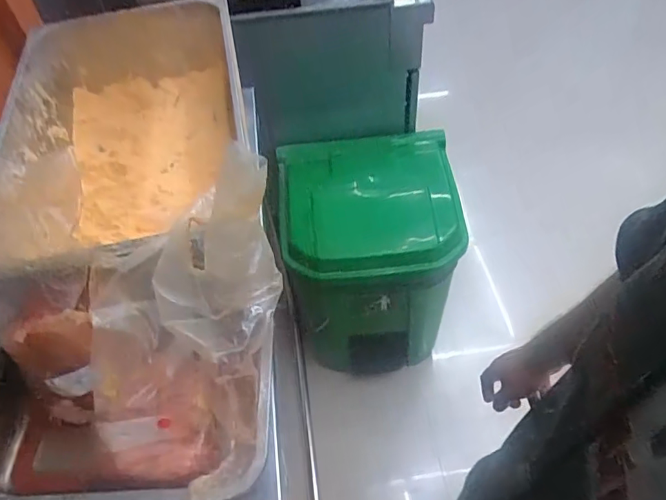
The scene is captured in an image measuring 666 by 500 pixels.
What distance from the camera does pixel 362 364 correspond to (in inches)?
59.77

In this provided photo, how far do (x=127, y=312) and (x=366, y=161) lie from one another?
0.817 metres

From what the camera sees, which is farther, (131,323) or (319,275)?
(319,275)

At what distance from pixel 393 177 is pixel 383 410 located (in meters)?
0.745

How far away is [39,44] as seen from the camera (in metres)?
0.760

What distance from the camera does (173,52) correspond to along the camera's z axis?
2.909ft

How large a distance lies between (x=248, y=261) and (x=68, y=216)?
0.176m

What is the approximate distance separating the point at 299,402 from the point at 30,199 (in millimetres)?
989

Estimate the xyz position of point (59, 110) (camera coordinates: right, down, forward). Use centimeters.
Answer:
(-44.0, -22.4, 83.4)

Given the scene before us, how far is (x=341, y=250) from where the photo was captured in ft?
4.721

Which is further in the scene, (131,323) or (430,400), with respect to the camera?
(430,400)

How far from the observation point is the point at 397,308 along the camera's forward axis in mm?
1301

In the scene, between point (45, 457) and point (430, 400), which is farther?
point (430, 400)

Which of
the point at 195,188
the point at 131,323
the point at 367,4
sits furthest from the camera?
the point at 367,4

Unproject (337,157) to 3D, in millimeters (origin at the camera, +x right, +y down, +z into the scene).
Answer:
(10, -217, 1223)

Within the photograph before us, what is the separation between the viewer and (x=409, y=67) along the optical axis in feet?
3.714

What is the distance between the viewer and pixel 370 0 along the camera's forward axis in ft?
3.414

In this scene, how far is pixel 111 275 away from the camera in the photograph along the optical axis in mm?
493

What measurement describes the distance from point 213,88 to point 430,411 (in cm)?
117.5

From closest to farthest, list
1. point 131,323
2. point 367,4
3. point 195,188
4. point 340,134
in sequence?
point 131,323 < point 195,188 < point 367,4 < point 340,134

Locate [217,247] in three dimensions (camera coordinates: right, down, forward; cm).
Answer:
(-10.9, -0.3, 48.9)

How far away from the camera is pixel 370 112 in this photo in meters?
1.200

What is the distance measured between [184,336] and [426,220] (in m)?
1.082
